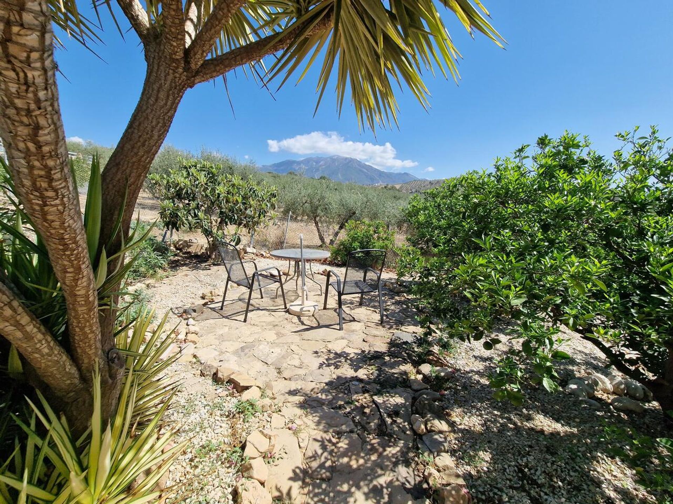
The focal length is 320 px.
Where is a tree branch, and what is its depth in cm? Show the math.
Pixel: (253, 51)
Edge pixels: (192, 79), (330, 19)
Size in the image = sqrt((330 - 192)^2 + (79 - 19)^2) = 150 px
Real size: about 102.3 cm
Distance = focal length * real size / size in the image = 320 * 102.3 / 150 = 218.2 cm
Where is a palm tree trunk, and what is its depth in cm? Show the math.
Pixel: (138, 155)
Edge pixels: (103, 349), (160, 48)
Size in the image = sqrt((160 - 103)^2 + (349 - 48)^2) = 306 px
Real size: about 178.3 cm
Distance = focal length * real size / size in the image = 320 * 178.3 / 306 = 186.5 cm
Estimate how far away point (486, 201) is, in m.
2.635
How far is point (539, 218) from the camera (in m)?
2.344
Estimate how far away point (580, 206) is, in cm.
209.6
